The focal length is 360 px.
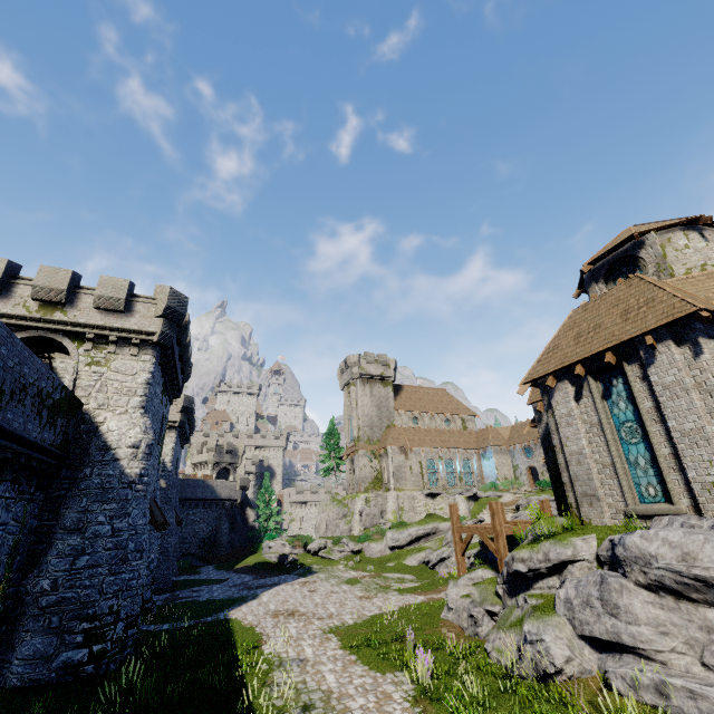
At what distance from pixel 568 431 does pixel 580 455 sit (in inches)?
40.0

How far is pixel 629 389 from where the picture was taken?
1272 cm

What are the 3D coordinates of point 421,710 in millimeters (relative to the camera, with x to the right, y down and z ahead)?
(1689, 9296, 9398)

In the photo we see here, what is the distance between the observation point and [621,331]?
12.8 metres

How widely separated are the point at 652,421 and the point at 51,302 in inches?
1017

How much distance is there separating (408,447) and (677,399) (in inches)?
1586

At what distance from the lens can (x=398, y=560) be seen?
108ft

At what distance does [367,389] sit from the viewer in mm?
54188

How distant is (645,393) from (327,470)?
52.2 metres

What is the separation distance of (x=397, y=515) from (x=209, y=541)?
26607 millimetres

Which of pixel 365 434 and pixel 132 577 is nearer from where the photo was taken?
pixel 132 577

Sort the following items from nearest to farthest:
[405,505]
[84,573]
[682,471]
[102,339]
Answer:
[682,471] < [84,573] < [102,339] < [405,505]

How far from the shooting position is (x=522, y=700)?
367 inches

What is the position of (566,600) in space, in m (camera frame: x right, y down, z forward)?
(5.98, 6.97, 10.21)

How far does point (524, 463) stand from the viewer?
4903cm

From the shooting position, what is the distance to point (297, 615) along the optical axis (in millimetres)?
18625

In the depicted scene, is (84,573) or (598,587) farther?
(84,573)

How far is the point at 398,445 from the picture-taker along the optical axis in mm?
48719

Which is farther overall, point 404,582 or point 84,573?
point 404,582

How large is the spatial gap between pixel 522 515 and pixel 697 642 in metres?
31.3

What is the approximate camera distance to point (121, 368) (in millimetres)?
18031

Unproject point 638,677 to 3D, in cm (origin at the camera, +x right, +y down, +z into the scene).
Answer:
(639, 728, 810)

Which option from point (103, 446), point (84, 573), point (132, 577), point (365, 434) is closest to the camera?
point (84, 573)
